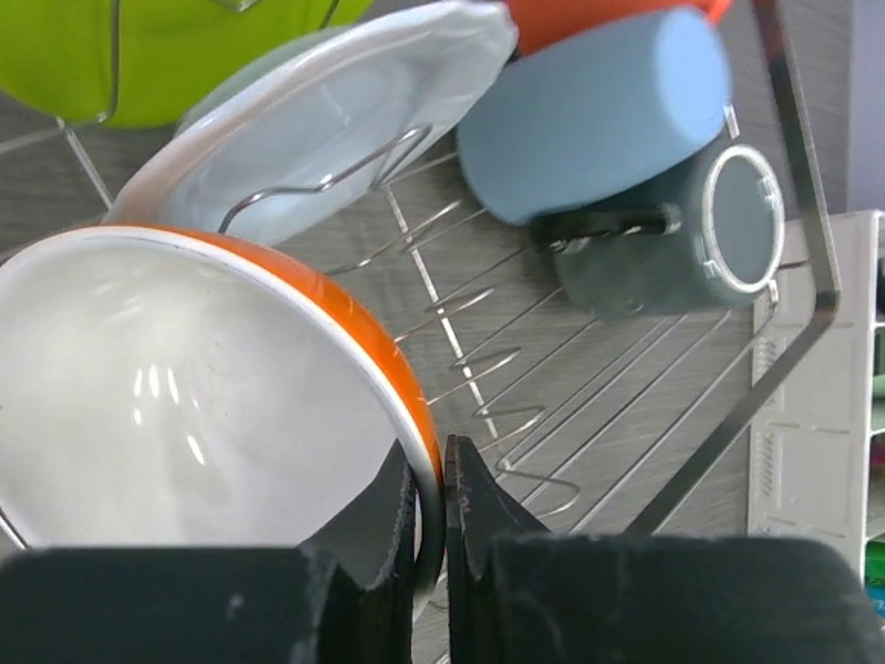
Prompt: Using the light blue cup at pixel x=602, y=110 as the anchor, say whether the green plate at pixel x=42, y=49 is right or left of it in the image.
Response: Left

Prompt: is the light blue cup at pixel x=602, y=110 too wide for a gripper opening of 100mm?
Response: Nope

